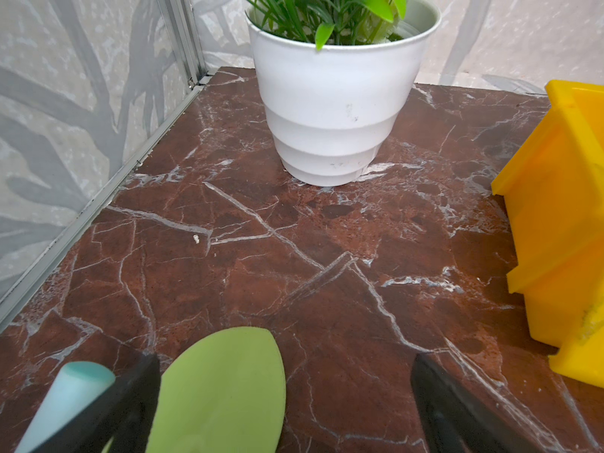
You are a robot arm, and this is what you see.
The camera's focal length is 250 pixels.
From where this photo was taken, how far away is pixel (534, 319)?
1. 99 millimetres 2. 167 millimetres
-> 2
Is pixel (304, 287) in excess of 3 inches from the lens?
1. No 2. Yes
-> 2
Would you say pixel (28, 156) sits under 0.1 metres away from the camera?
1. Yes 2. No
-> 2
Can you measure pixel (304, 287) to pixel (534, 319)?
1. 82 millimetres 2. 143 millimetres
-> 2
